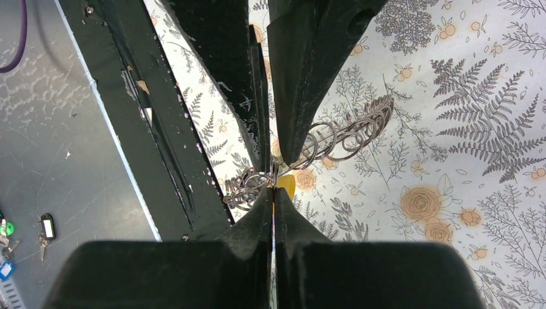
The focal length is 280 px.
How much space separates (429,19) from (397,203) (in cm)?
21.0

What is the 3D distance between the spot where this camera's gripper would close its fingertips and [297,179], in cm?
21.5

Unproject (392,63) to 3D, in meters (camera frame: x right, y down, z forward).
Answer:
(0.133, -0.107, 0.314)

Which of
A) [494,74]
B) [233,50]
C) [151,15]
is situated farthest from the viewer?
[151,15]

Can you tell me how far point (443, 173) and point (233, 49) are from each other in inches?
12.66

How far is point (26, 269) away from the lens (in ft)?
1.637

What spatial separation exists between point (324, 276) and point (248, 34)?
6.4 centimetres

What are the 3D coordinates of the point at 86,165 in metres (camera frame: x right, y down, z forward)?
(-0.296, 0.013, 0.433)

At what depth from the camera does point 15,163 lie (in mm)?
467

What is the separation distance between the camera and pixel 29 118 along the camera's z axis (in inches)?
17.54

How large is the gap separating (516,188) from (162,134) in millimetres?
441

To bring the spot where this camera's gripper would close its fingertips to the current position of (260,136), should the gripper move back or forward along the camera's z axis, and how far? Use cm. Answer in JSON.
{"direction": "back", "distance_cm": 3.6}

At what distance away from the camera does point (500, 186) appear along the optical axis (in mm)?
307

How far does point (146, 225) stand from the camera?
42.2 centimetres

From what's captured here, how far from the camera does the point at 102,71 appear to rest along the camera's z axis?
40.0 centimetres

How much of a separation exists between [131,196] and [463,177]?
44.8 cm

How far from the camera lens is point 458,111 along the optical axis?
12.06 inches

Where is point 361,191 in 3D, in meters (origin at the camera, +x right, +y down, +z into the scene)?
(0.106, 0.042, 0.344)

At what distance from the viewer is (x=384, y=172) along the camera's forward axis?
334 millimetres

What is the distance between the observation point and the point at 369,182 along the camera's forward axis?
34.0cm

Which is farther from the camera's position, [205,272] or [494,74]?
[494,74]

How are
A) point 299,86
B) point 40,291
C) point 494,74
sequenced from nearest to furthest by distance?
point 299,86
point 494,74
point 40,291

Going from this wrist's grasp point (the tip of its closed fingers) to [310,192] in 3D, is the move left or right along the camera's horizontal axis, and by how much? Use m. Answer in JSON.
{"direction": "right", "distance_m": 0.045}

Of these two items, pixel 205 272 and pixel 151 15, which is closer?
pixel 205 272

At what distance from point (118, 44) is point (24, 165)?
275 millimetres

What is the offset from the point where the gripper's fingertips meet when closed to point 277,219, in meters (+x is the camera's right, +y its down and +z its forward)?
(0.002, 0.004, -0.049)

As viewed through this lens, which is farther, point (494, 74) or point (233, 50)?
point (494, 74)
